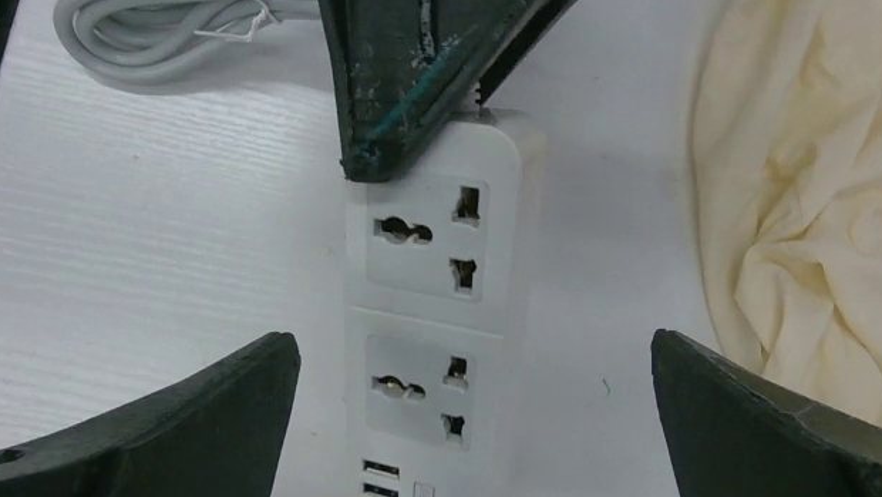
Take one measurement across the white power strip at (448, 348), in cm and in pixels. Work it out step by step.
True span ≈ 4.7 cm
Edges: (346, 338), (518, 355)
Span in pixels = √((518 − 346)² + (355 − 338)²) = 173 px
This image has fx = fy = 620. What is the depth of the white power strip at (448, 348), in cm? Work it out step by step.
Distance from the camera = focal length × true span ÷ span in pixels = 620 × 4.7 ÷ 173 = 16.8 cm
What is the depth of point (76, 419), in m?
0.259
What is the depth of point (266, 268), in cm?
28.3
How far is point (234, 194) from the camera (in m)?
0.281
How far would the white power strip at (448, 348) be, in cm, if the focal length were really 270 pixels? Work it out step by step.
Distance from the camera = focal length × true span ÷ span in pixels = 270 × 4.7 ÷ 173 = 7.3 cm
